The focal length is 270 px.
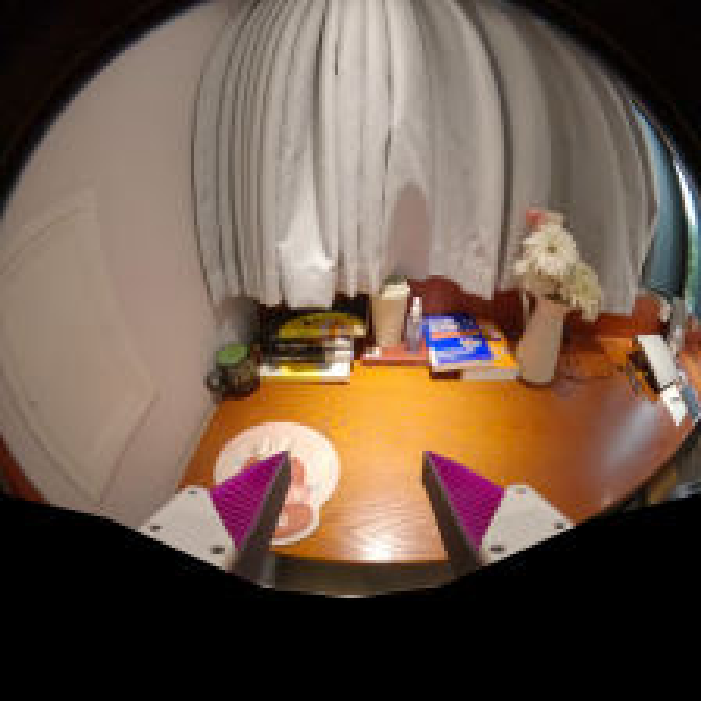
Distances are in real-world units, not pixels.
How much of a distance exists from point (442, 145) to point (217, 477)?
827 mm

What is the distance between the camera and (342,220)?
44.4 centimetres

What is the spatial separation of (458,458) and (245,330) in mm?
607

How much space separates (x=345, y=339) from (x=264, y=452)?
0.986 ft

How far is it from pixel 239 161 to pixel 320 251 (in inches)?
10.30

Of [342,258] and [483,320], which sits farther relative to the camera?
[483,320]

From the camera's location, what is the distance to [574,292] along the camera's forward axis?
0.373 meters

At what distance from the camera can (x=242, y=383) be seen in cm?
55.8

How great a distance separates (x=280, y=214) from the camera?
17.07 inches

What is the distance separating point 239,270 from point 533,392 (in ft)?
2.372

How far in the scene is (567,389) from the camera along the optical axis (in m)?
0.521

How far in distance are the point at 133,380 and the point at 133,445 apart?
4.11 inches

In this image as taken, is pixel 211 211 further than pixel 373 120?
Yes

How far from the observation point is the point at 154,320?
369mm

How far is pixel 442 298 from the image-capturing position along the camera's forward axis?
2.324ft

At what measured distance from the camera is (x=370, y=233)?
468 mm

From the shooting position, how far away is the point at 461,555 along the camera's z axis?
0.071 m

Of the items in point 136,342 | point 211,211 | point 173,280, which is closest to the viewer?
point 136,342

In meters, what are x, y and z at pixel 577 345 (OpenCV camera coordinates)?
(0.741, -0.012, 0.662)

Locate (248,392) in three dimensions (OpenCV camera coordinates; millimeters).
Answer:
(-232, 98, 588)

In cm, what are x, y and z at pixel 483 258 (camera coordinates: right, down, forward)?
(26.6, -18.4, 48.3)

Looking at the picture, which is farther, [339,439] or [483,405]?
[483,405]

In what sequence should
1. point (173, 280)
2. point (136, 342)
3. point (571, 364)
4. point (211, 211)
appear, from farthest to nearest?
point (571, 364) → point (211, 211) → point (173, 280) → point (136, 342)
